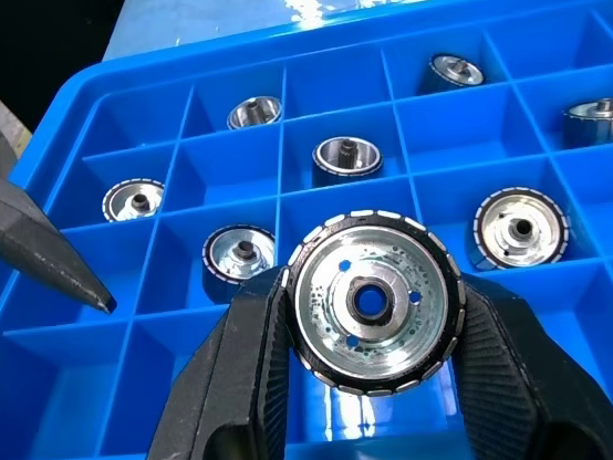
In camera coordinates, point (209, 258) has a depth of 17.8 cm.
Between the metal rollers at (372, 301) and point (471, 138), the one more in the foreground is the metal rollers at (372, 301).
The distance between the lens and point (582, 284) is 14.5 cm.
The distance between the lens and point (590, 407) is 6.0 cm.
Point (456, 93) lies at roughly 19.4 cm from the camera.
